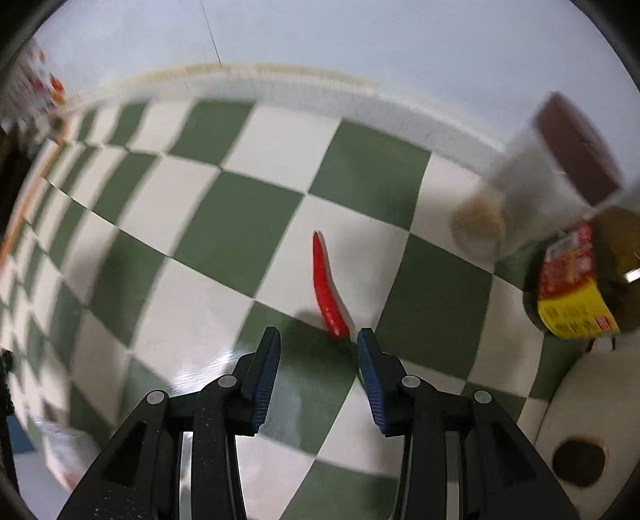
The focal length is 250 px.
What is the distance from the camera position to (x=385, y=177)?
0.120 meters

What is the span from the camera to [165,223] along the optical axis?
11.6 centimetres

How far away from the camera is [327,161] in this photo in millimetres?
122

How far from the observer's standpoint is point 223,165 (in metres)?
0.123

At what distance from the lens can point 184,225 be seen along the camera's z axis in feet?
0.380

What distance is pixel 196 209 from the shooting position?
4.63 inches

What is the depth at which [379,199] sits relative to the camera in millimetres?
118

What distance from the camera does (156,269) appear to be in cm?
11.2
